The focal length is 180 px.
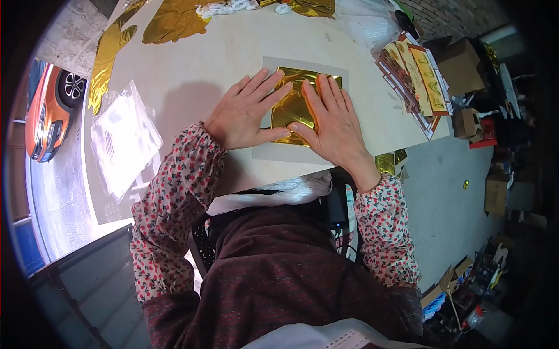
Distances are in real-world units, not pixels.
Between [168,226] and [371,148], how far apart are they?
1.223 ft

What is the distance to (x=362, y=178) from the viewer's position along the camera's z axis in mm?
265

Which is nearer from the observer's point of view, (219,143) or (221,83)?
(219,143)

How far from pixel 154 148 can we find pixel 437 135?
647mm

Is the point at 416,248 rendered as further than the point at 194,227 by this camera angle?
Yes

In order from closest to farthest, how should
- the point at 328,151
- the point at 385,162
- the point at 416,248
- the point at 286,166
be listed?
1. the point at 328,151
2. the point at 286,166
3. the point at 385,162
4. the point at 416,248

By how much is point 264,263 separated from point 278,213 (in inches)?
7.70

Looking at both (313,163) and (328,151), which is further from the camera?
(313,163)

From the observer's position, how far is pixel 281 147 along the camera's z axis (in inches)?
11.70

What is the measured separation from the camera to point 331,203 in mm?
587

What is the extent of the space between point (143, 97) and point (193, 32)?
17.8 centimetres

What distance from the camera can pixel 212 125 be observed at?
23.5cm

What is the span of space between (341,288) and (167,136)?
15.21 inches

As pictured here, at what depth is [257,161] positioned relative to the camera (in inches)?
11.61

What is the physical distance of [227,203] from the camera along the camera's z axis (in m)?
0.48

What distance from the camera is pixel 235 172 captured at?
0.950 ft

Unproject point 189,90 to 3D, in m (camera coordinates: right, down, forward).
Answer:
(-0.173, -0.155, 0.274)

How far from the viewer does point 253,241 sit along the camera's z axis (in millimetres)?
339

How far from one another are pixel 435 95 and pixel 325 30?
0.30 metres

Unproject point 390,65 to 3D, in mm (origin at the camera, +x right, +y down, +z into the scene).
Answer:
(233, -233, 281)

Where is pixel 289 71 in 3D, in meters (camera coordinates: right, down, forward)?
(0.013, -0.183, 0.284)

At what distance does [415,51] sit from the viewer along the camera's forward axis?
0.27 metres

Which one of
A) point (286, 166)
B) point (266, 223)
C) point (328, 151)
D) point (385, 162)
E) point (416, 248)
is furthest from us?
point (416, 248)
